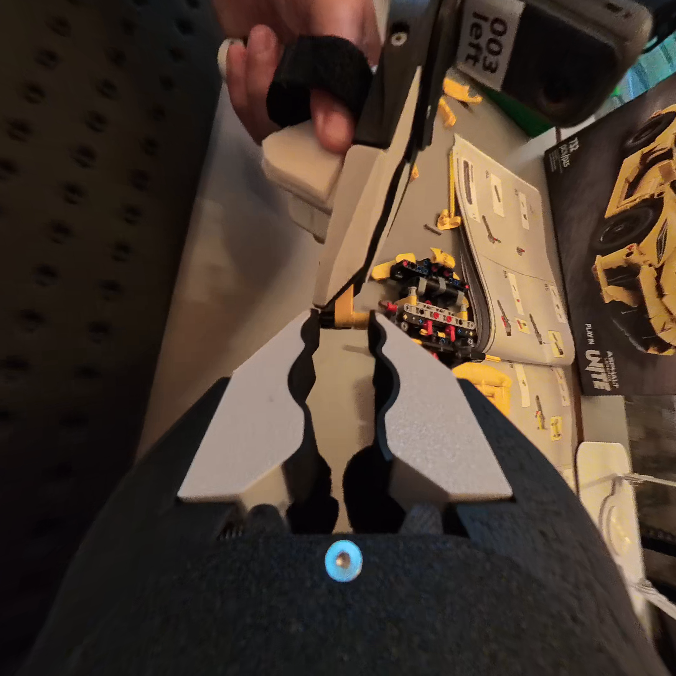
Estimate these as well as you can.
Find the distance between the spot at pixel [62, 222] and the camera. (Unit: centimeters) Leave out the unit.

15.3

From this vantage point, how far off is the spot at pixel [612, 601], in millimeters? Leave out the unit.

45

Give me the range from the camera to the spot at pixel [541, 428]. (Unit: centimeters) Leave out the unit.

35.1

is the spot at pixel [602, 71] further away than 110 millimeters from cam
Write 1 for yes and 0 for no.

1

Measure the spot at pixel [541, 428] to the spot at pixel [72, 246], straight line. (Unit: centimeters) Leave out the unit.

44.3

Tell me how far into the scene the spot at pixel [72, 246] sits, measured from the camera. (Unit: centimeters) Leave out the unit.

15.3

